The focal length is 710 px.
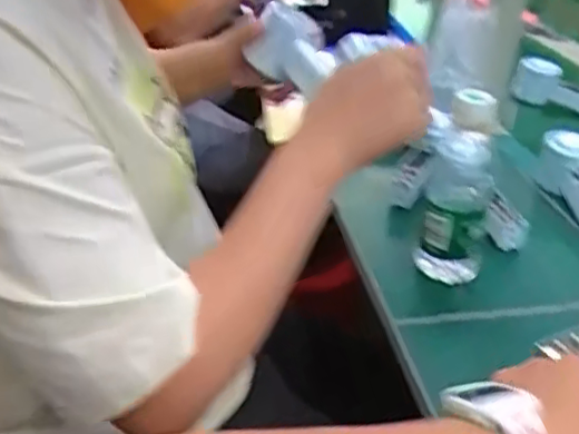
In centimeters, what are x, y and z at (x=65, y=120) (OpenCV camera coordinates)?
(-14.3, -6.2, 45.5)

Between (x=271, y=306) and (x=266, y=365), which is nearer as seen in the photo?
(x=271, y=306)

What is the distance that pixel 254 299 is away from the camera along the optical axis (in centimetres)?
53.7

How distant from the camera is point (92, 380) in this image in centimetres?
43.6

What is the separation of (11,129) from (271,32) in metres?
0.366

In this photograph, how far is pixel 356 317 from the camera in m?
1.105

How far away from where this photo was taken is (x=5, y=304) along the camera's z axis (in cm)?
42.1

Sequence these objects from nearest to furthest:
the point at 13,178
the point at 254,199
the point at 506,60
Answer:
the point at 13,178, the point at 254,199, the point at 506,60

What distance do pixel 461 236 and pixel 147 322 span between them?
0.327 m

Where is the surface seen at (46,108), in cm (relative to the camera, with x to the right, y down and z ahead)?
(-15.2, -6.8, 44.5)

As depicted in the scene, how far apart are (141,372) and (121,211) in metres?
0.104

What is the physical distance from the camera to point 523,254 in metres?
0.892

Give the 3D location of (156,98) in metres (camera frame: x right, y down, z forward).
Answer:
(-0.136, -0.121, 0.724)

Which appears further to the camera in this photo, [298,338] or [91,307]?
[298,338]

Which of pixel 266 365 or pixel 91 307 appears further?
pixel 266 365

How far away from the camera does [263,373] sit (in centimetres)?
108.9

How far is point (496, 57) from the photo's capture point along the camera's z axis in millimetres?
1052

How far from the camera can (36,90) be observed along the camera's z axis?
42.9 centimetres

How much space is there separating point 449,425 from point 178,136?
0.455 metres

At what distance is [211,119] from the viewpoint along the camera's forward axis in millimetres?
1377

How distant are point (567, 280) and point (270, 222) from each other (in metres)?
0.570

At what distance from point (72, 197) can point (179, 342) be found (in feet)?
0.382

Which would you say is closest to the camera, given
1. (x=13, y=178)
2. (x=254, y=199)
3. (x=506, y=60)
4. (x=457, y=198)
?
(x=13, y=178)
